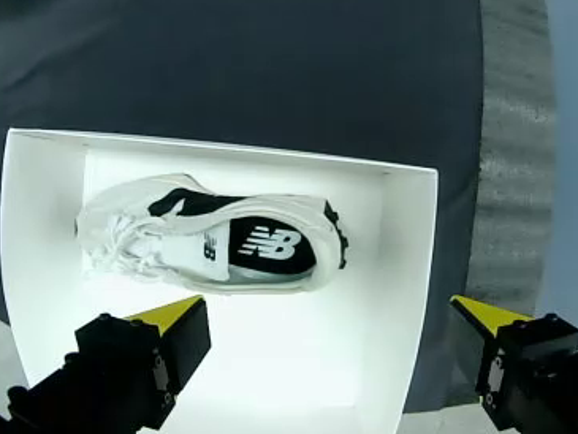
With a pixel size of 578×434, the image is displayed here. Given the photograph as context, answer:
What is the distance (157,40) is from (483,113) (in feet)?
1.344

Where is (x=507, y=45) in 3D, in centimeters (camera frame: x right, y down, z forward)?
(28.1, -21.8, 32.3)

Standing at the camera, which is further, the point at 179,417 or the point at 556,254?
the point at 556,254

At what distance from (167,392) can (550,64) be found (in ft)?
1.734

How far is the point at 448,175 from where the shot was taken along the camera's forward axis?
346 millimetres

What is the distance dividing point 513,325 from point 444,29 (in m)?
0.383

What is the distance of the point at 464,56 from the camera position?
32.9cm

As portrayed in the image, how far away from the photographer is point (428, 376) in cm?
37.8

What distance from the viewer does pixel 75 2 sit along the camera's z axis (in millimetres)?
346

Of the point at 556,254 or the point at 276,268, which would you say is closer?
the point at 276,268

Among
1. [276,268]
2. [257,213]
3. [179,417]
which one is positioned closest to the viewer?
[257,213]

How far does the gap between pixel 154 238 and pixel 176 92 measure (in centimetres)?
17.4

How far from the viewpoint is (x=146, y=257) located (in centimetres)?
28.7

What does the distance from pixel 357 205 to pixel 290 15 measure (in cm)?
23.2

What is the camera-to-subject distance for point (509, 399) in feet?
0.196

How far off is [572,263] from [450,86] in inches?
18.25

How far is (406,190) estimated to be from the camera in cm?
27.1

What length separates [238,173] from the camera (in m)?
0.356

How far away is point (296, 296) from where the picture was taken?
1.201 feet

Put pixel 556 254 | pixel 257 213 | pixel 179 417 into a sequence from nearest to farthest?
pixel 257 213, pixel 179 417, pixel 556 254

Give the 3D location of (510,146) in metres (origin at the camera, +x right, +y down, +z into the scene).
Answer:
(0.271, -0.081, 0.339)

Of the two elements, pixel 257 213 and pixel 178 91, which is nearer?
pixel 257 213

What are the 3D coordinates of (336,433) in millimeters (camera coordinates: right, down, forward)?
(46, 256, 331)
